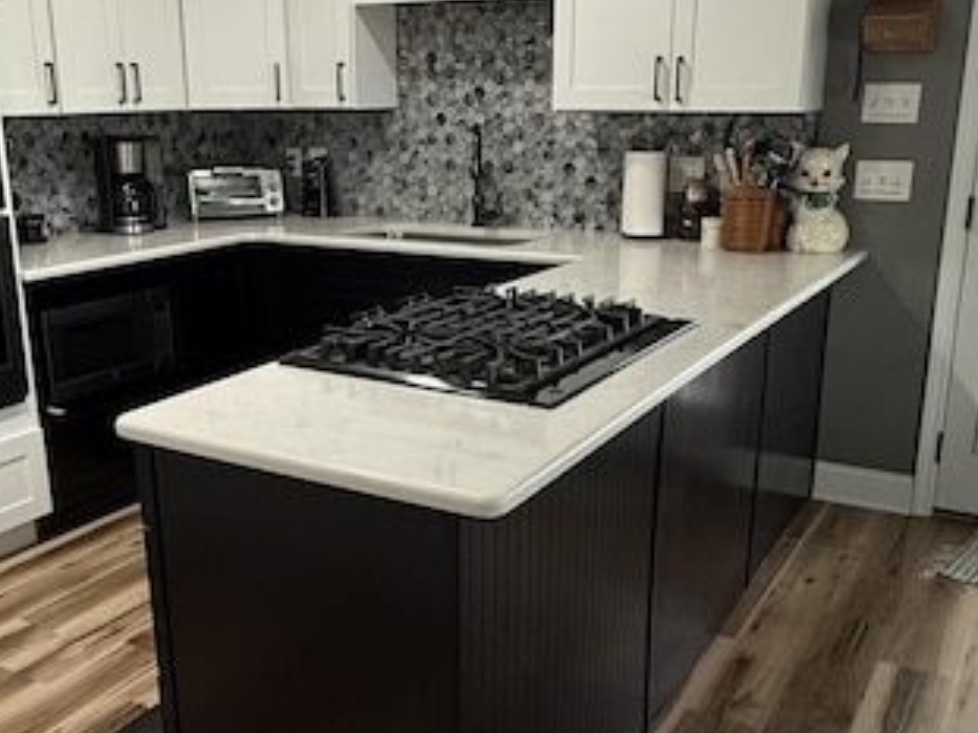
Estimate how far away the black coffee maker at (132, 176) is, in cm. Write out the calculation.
Edge pixels: (123, 130), (132, 234)
Actual size ~ 40.2 cm
Size in the image = sqrt((132 - 123)**2 + (234 - 130)**2) = 104 px
Focal length ~ 1090 px
Distance from the camera = focal length * actual size / size in the image = 1090 * 40.2 / 104 = 421.3 cm
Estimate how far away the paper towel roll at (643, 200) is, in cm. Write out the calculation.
Edge pixels: (646, 150), (641, 240)
Actual size ~ 31.3 cm
Size in the image = sqrt((646 - 641)**2 + (240 - 150)**2) = 90 px
Distance from the camera = focal length * actual size / size in the image = 1090 * 31.3 / 90 = 379.1 cm
